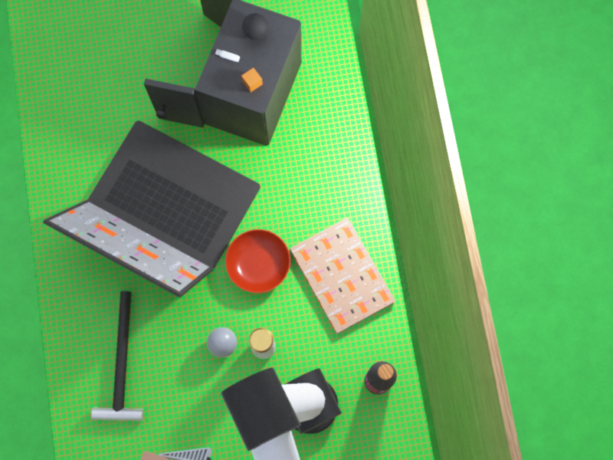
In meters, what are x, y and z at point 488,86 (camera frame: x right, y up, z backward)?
(0.588, 0.464, -3.239)

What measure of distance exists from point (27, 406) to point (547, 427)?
5.107 ft

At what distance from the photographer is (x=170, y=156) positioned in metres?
2.33

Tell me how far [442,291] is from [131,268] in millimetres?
787

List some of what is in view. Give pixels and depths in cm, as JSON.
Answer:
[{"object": "laptop", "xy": [161, 210], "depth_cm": 230.3}, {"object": "bowl", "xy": [257, 261], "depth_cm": 228.5}]

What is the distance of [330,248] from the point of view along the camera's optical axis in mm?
2275

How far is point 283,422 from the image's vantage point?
1.57 metres

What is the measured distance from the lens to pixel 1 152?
10.464 feet

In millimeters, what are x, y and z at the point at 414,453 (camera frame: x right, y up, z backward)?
(237, -488, -2191)

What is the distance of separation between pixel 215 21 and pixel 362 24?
2.889ft

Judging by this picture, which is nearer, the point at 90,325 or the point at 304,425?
the point at 304,425

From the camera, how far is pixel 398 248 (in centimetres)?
311.7

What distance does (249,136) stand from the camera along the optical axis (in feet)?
7.64

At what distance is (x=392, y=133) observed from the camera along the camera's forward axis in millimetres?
2875

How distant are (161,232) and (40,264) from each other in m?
0.28

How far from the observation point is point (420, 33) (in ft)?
7.18

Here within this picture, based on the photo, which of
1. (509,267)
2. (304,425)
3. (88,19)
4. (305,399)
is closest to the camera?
(305,399)
